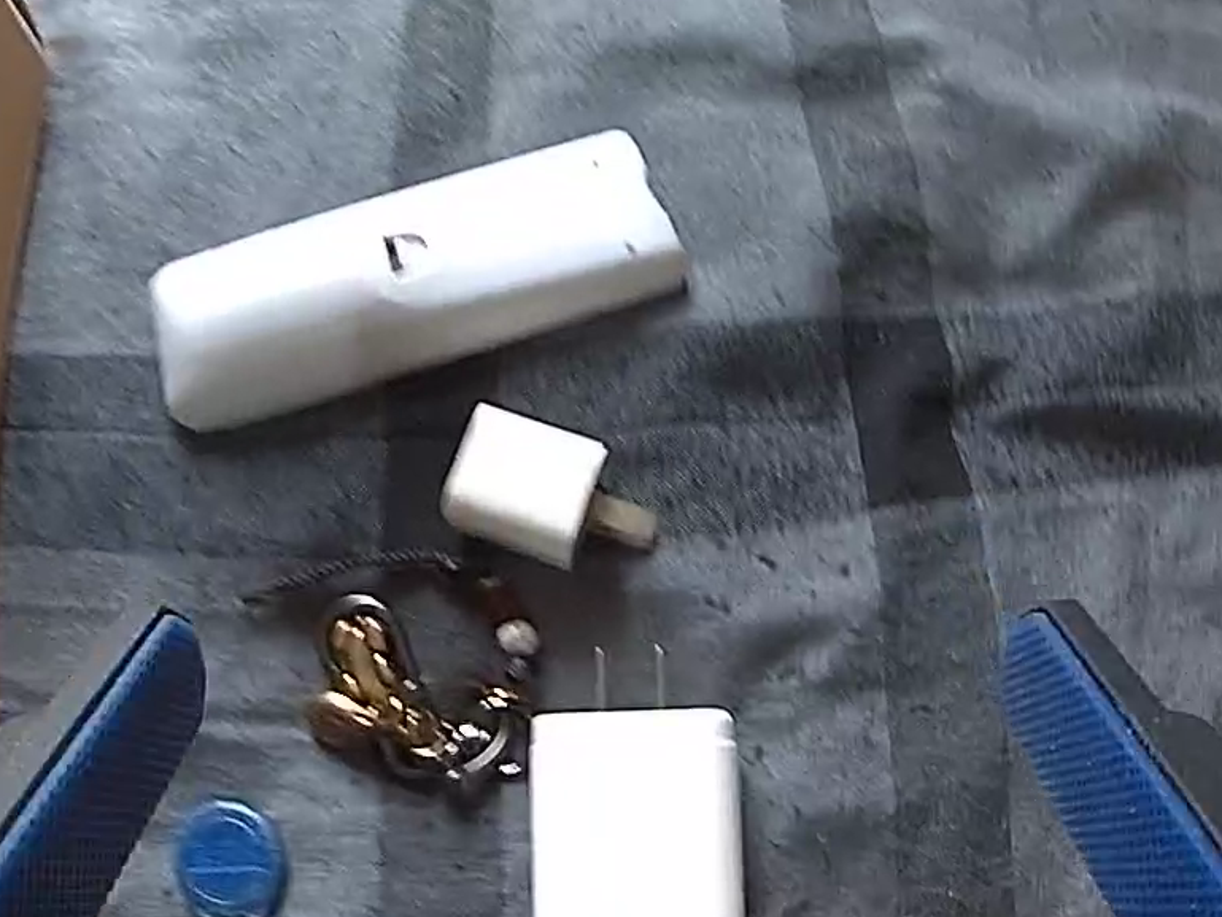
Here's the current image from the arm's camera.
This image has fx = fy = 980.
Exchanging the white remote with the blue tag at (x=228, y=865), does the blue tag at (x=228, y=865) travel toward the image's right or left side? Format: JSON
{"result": "right"}
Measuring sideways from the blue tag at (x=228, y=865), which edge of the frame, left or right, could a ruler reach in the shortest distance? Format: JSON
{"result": "left"}
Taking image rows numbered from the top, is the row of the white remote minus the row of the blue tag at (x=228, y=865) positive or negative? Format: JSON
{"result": "negative"}
